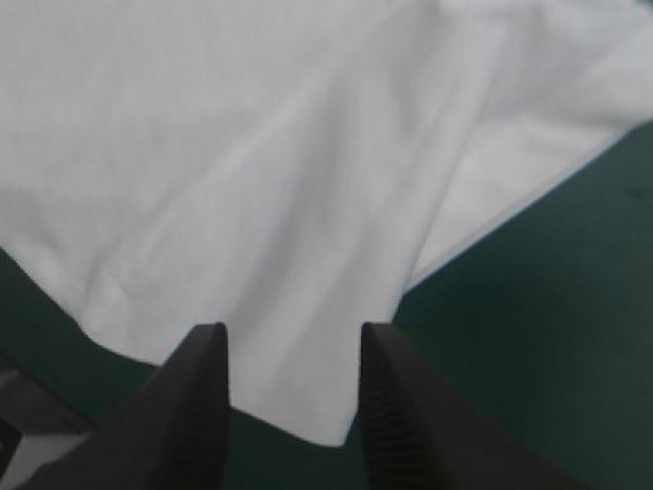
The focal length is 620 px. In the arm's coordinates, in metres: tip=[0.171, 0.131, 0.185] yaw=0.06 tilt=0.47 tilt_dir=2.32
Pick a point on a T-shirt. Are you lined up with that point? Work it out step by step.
T-shirt: at (233, 122)
Spot straight below the gripper: (373, 297)
Error right in the image ≈ -0.057 m
Error up in the image ≈ 0.065 m
Image right, in the arm's axes = (cos(yaw), sin(yaw)) = (cos(0.06), sin(0.06)) = (0.998, 0.060)
Image up, in the arm's axes = (-sin(yaw), cos(yaw)) = (-0.060, 0.998)
Move = error right · image right + error up · image up = -0.057 · (0.998, 0.060) + 0.065 · (-0.060, 0.998) = (-0.061, 0.061) m
New position = tip + move = (0.171, 0.131) + (-0.061, 0.061) = (0.110, 0.192) m
Length of the move = √((-0.061)² + 0.061²) = 0.086 m
Lined up (within 0.02 m)? 0.086 ≥ 0.02, so no
